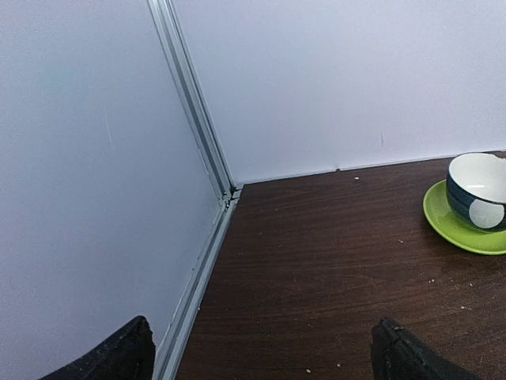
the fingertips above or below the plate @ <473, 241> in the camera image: below
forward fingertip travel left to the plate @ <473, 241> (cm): 13.2
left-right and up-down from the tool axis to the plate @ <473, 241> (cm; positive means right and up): [24.1, -5.4]
